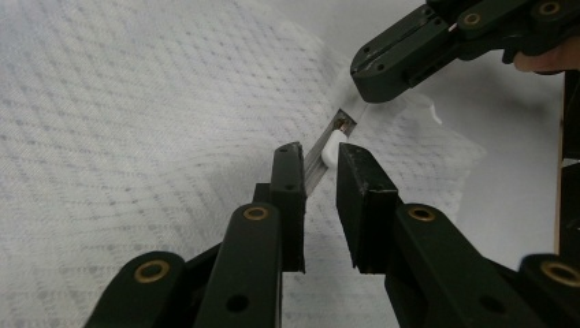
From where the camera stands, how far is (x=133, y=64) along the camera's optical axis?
0.12 metres

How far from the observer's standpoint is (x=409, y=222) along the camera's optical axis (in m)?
0.07

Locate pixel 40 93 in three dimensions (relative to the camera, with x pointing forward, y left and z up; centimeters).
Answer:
(10.6, 9.0, 2.6)

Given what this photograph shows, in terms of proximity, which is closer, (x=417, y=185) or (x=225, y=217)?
(x=225, y=217)

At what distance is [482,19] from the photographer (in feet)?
0.34

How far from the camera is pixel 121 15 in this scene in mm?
128

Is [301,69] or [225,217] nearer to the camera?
[225,217]

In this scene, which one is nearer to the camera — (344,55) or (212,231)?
(212,231)

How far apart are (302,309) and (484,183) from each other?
129mm

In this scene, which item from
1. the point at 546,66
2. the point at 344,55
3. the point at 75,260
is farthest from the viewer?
the point at 344,55

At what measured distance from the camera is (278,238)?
63 millimetres

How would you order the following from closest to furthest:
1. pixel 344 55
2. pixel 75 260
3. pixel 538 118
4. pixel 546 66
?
pixel 75 260, pixel 546 66, pixel 344 55, pixel 538 118

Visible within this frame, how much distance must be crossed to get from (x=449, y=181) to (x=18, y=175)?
0.602ft

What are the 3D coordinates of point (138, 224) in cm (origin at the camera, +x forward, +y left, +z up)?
(10.1, 5.2, -2.1)

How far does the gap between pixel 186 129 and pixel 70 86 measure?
4.4 centimetres

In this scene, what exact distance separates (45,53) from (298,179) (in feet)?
0.36

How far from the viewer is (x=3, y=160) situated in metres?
0.10

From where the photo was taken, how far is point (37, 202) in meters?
0.10

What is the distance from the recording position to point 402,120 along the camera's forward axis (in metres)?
0.16

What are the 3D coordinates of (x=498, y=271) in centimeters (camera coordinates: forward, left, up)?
(6.1, -4.3, -2.2)

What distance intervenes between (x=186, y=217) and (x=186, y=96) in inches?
2.07

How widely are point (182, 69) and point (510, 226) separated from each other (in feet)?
0.62

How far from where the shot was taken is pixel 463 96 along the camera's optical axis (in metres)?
0.19
